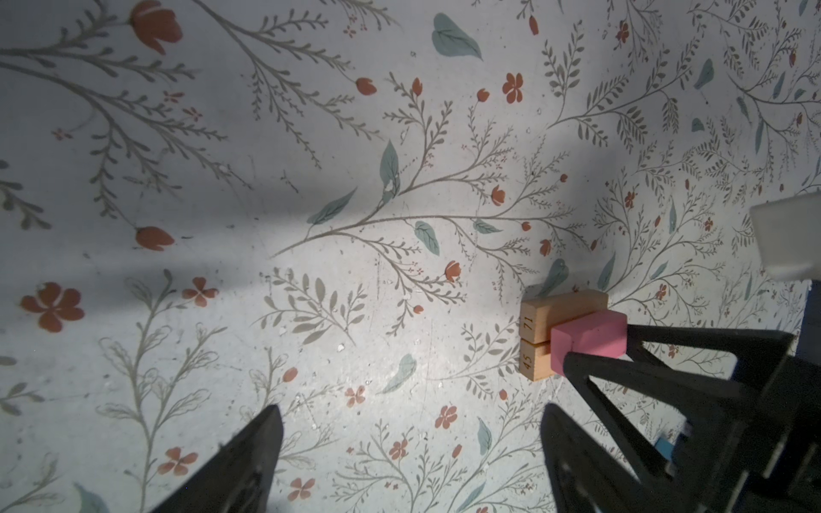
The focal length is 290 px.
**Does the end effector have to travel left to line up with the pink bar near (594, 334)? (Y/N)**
N.

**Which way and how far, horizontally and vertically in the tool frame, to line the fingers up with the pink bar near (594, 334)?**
Right 123 mm and down 41 mm.

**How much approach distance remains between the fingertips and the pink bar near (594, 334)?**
Approximately 86 mm.

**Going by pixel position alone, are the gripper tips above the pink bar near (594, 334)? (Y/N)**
N.

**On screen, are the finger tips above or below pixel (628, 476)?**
Above.

